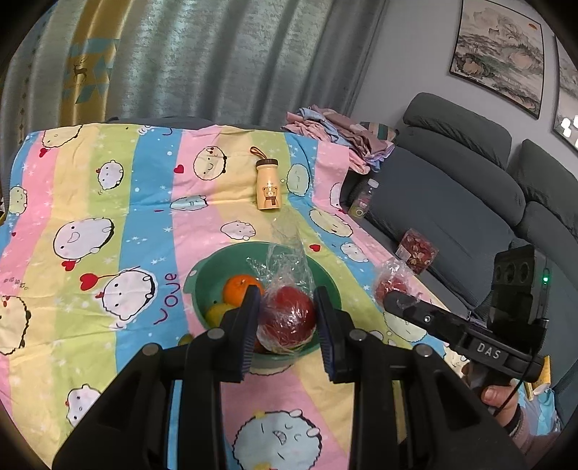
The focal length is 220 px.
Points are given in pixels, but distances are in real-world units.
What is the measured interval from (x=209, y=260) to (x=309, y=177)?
0.536m

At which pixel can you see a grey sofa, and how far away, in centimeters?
[452,188], 68.2 centimeters

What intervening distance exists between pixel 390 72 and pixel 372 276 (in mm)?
1304

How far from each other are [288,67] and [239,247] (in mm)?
1072

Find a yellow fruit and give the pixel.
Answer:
(219, 313)

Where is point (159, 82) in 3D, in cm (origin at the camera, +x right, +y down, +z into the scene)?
(-54.4, -64.0, 63.2)

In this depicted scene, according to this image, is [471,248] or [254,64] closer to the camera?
[471,248]

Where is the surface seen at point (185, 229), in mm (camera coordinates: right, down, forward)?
(-231, -14, 450)

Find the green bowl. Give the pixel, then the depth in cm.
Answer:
(202, 275), 29.3 cm

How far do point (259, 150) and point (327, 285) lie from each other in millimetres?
446

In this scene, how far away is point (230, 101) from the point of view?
888mm

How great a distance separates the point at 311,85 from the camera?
1.076 metres

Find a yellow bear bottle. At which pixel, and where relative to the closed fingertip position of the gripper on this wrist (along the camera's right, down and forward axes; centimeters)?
[267, 186], offset (-5.9, -16.9, 45.7)

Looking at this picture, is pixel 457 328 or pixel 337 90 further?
pixel 337 90

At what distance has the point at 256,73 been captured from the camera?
2.758ft

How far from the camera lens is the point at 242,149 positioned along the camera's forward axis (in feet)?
1.941

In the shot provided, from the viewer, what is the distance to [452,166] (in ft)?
2.308

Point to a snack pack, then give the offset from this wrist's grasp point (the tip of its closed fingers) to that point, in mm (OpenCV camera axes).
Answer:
[415, 250], offset (398, 8, 487)

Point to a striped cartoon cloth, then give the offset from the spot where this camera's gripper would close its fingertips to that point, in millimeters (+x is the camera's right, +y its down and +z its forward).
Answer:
[108,203], offset (-464, -120, 293)

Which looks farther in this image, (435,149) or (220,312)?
(435,149)

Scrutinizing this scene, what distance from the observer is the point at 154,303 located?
29.2 cm

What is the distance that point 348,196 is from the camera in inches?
36.67

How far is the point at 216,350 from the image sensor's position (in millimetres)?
70
